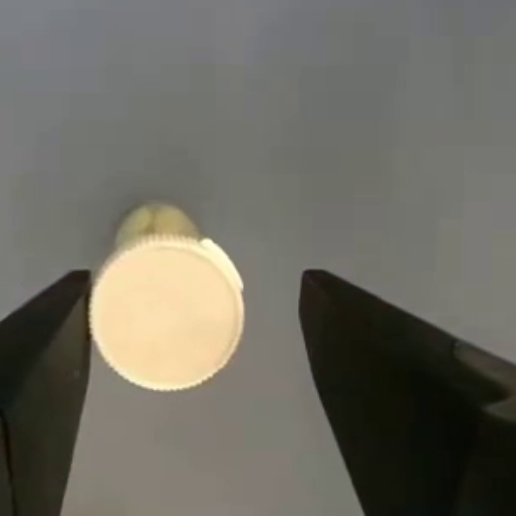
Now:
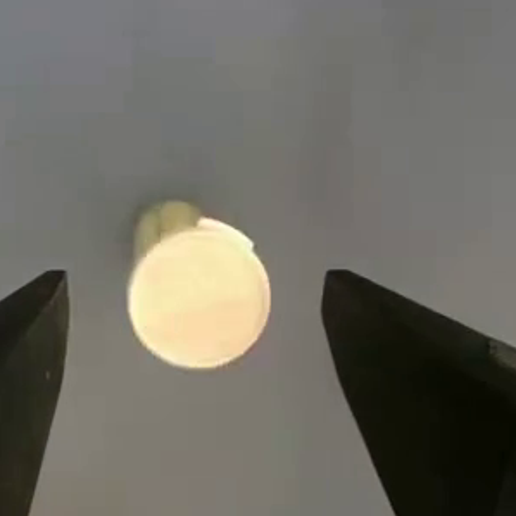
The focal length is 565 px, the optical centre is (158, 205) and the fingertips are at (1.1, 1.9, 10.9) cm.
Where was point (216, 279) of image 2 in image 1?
[185, 292]
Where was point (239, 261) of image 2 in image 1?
[209, 273]
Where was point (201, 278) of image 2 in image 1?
[169, 291]
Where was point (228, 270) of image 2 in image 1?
[198, 282]
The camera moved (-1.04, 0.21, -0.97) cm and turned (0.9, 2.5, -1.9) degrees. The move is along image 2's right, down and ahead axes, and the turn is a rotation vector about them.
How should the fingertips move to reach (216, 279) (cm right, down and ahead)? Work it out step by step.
Match in image 1: (185, 292)
Lens distortion: small
Without the rotation = (185, 292) rotated by (-0.9, -2.5, 1.9) degrees = (157, 301)
Parallax in x = 157 - 216 = -59 px
Pixels from centre = 157 - 158 = -1 px
Depth = (focal length × move right - pixels from centre × move ahead) / parallax = (565 × (-1.04) - (-1) × (-0.97)) / (-59) = (-587.6 - 0.97) / (-59) = -588.57 / (-59) = 10.0 cm
Right of the camera = (x - centre x) × depth / focal length = (216 - 158) × 10.0 / 565 = 1.0 cm
Down from the camera = (y - centre y) × depth / focal length = (279 - 205) × 10.0 / 565 = 1.3 cm
Offset = (right, down, depth) - fingertips = (1.0, 1.3, 10.0) - (1.1, 1.9, 10.9) = (-0.1, -0.6, -0.9) cm
If I closed now, would that point be between the fingertips? yes
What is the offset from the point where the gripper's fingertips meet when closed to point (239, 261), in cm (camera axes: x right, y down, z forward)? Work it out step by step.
Match in image 1: (209, 273)
Lens distortion: small
Without the rotation = (209, 273) rotated by (-0.9, -2.5, 1.9) degrees = (182, 283)
Parallax in x = 182 - 239 = -57 px
Pixels from centre = 182 - 158 = 24 px
Depth = (focal length × move right - pixels from centre × move ahead) / parallax = (565 × (-1.04) - 24 × (-0.97)) / (-57) = (-587.6 - (-23.28)) / (-57) = -564.32 / (-57) = 9.9 cm
Right of the camera = (x - centre x) × depth / focal length = (239 - 158) × 9.9 / 565 = 1.4 cm
Down from the camera = (y - centre y) × depth / focal length = (261 - 205) × 9.9 / 565 = 1.0 cm
Offset = (right, down, depth) - fingertips = (1.4, 1.0, 9.9) - (1.1, 1.9, 10.9) = (0.3, -0.9, -1.0) cm
If I closed now, would that point be between the fingertips? maybe
